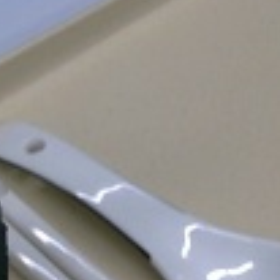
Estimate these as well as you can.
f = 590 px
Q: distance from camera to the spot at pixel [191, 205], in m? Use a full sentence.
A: From where the picture was taken, the spot at pixel [191, 205] is about 0.188 m away.
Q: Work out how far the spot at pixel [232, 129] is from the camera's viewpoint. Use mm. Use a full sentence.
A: In camera coordinates, the spot at pixel [232, 129] has a depth of 212 mm.
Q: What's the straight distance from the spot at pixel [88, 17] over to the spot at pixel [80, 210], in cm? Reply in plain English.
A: Straight-line distance, the spot at pixel [88, 17] to the spot at pixel [80, 210]: 8.1 cm.
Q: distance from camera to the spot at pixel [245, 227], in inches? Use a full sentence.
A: Along the camera's viewing axis, the spot at pixel [245, 227] is 7.3 in out.
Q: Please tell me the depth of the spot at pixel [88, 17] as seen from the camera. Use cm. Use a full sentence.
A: From the lens, the spot at pixel [88, 17] is about 22.8 cm away.
